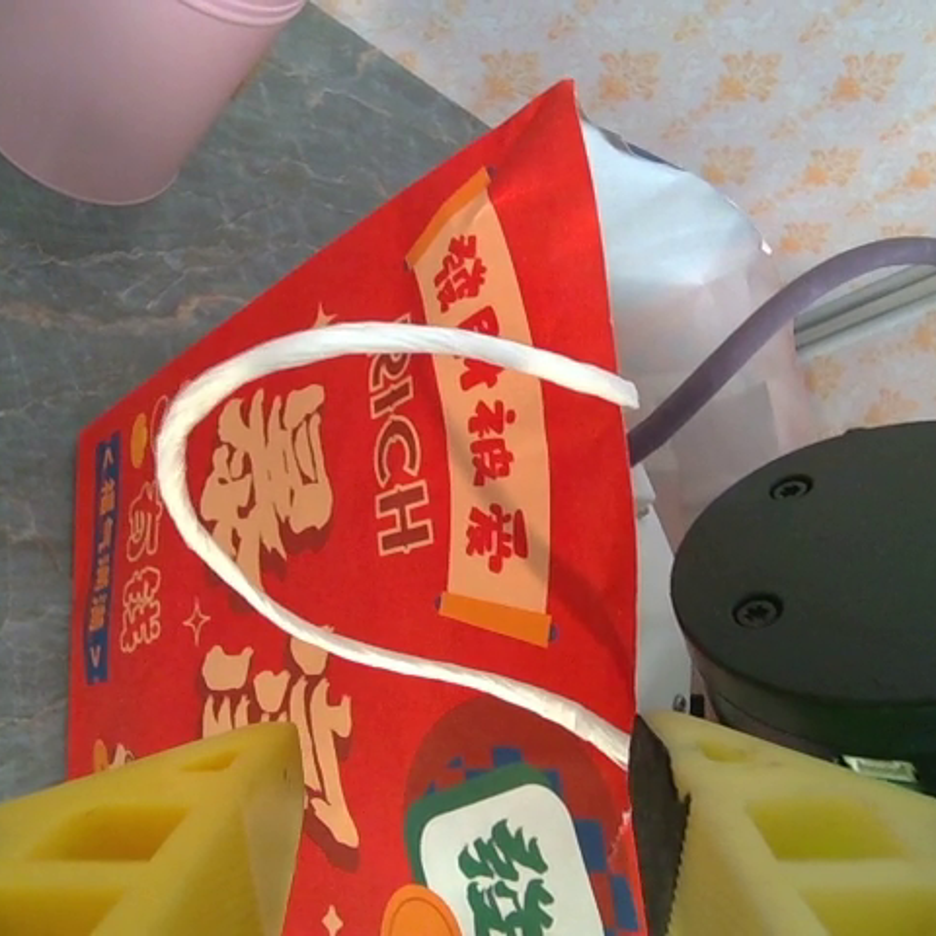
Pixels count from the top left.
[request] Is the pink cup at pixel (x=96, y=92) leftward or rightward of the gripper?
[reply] Left
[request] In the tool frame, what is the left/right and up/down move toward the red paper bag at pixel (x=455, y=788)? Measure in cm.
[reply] 0.2 cm left, 5.2 cm down
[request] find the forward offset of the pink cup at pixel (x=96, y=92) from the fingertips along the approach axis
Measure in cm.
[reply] 28.5 cm
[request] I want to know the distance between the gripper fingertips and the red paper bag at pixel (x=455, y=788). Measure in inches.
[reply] 2.6 in
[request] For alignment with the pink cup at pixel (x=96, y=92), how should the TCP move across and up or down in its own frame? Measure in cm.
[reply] 15.7 cm left, 7.6 cm up
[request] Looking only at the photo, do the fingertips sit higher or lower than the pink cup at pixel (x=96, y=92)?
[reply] Lower
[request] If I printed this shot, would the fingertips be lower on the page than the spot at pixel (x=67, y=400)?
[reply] Yes
